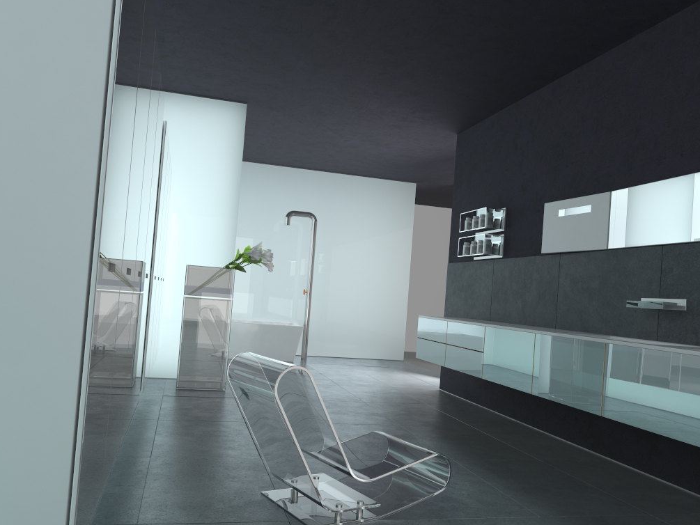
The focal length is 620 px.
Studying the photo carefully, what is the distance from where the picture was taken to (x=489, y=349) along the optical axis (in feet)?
20.2

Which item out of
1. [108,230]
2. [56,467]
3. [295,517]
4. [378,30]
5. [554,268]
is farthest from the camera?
[554,268]

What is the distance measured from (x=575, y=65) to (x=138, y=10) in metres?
5.16

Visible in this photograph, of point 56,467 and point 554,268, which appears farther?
point 554,268

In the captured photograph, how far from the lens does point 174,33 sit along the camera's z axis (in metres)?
6.33

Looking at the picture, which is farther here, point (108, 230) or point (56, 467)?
point (108, 230)

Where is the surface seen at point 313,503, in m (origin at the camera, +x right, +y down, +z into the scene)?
(-0.21, 1.43, 3.62)

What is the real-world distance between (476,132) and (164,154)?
492 cm

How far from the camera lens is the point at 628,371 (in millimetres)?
4231

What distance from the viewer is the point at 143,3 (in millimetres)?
2508

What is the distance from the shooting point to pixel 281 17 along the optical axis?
5.78 meters

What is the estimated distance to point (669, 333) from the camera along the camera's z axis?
486cm

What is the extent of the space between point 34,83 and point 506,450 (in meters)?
4.81

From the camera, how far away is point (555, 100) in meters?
6.78

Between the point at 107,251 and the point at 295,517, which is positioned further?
the point at 295,517

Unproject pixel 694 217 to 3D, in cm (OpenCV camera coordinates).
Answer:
(262, -34, 471)

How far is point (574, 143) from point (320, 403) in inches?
173

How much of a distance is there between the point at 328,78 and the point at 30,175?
583cm

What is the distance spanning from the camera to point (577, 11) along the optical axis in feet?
17.2

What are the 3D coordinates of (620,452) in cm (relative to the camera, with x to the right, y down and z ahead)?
(233, 164, 529)

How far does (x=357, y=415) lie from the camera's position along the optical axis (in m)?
6.55

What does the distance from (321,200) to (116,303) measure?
33.7 ft

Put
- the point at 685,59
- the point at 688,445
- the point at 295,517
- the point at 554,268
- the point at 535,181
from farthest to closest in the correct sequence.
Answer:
the point at 535,181
the point at 554,268
the point at 685,59
the point at 688,445
the point at 295,517
